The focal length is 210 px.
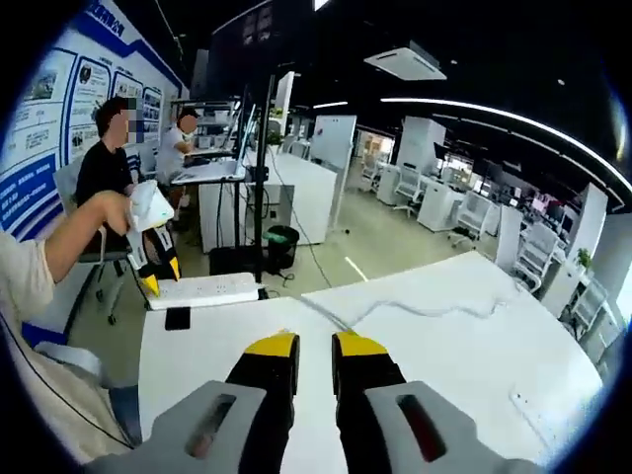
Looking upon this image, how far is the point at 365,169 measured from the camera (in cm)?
464.7

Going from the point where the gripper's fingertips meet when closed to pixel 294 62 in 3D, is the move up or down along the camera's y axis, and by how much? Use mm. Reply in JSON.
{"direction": "up", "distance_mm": 590}

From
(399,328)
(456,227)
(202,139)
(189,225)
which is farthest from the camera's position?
(202,139)

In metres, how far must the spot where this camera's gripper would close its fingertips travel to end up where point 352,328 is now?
0.249

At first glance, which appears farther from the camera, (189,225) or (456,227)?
(456,227)

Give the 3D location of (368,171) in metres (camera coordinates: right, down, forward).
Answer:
(1.264, -1.614, 4.606)

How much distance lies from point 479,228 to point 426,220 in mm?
964

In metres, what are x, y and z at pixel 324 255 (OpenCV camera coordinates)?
(0.089, 0.148, 1.994)

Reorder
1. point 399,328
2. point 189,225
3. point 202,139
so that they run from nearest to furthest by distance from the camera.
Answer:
1. point 399,328
2. point 189,225
3. point 202,139

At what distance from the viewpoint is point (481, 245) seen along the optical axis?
3.008m

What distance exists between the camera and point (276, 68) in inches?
19.64

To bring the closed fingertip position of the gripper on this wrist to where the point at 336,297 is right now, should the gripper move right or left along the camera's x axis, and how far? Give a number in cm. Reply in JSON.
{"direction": "right", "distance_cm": 3.2}

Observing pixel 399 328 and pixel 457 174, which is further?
pixel 457 174

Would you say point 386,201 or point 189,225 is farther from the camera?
point 386,201

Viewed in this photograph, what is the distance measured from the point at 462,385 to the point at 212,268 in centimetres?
169.8

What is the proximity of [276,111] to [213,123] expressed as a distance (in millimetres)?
1968

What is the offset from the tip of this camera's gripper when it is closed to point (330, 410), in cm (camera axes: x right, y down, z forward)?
(0.9, 17.2, 8.0)

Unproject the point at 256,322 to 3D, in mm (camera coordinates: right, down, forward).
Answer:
(-102, 143, 330)

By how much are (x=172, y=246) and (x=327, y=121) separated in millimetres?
2483

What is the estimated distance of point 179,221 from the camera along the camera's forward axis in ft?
7.122

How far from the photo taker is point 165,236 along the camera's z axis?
0.330m

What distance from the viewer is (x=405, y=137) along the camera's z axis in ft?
16.165

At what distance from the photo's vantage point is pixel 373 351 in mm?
85

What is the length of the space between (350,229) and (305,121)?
4.068 meters

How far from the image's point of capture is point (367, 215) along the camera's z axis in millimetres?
3190

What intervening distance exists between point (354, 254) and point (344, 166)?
91.8 cm

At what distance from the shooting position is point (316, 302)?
0.397m
